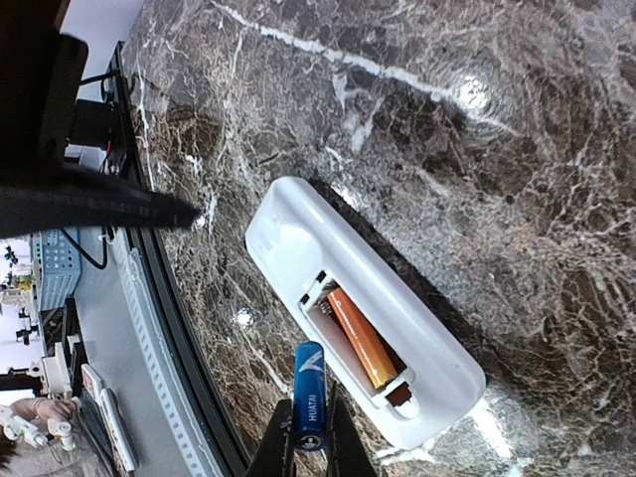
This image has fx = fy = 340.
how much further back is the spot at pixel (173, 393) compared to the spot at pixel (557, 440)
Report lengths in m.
0.190 meters.
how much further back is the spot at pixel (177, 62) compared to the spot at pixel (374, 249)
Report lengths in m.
0.137 meters.
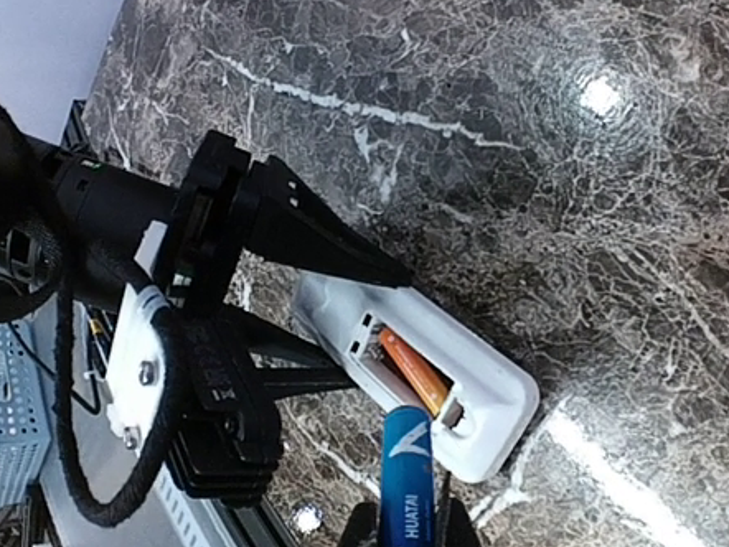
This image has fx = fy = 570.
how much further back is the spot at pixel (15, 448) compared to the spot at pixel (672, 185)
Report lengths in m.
0.450 meters.
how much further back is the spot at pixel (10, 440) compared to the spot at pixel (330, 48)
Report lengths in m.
0.317 meters.
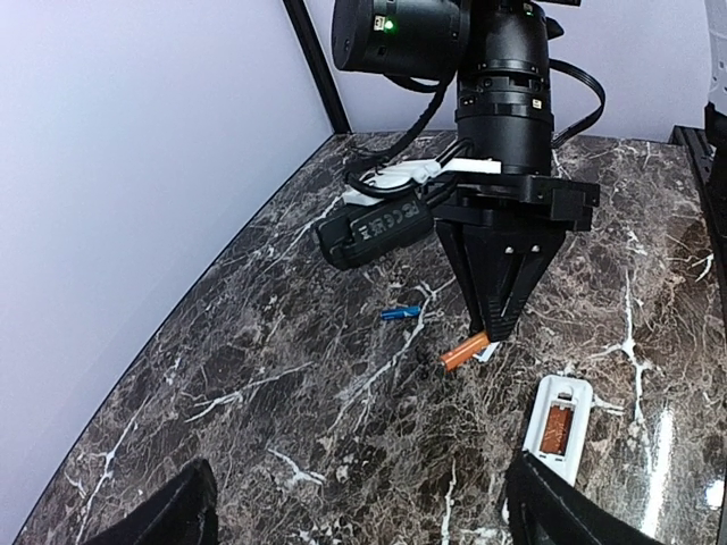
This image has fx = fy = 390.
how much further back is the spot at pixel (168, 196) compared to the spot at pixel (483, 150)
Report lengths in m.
0.372 meters.
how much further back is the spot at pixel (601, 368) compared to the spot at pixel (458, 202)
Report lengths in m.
0.097 meters.
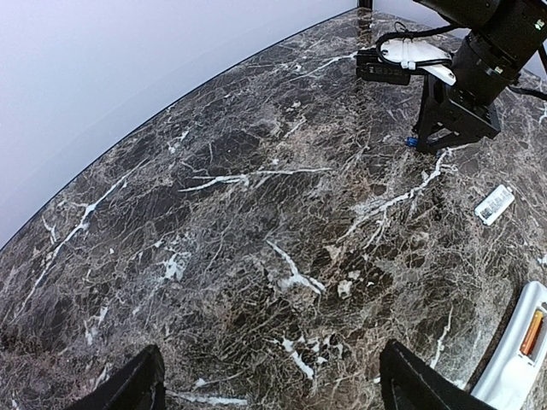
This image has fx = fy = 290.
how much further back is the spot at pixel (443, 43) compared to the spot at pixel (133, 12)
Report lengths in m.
0.126 meters.
